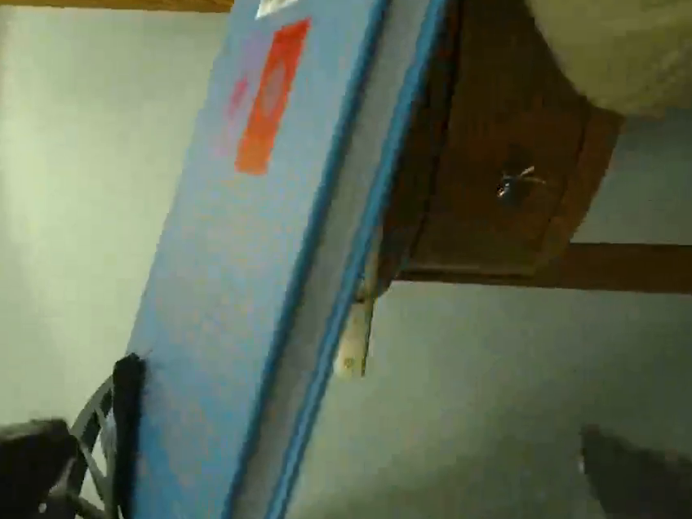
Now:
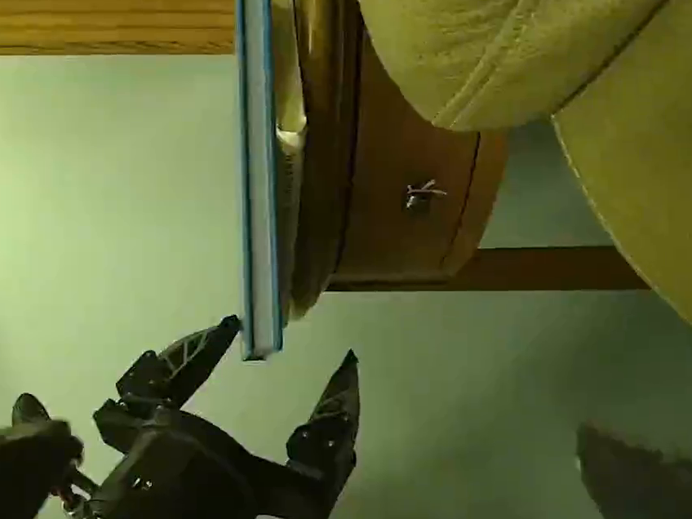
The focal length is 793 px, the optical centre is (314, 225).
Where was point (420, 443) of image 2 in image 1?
[471, 439]
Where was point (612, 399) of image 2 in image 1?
[676, 404]
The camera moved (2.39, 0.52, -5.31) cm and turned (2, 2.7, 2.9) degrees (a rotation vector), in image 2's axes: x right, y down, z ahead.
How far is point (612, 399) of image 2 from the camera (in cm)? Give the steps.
Match in image 1: (676, 404)
Lens distortion: too large to triangulate
Depth by eye ≈ 100.6 cm
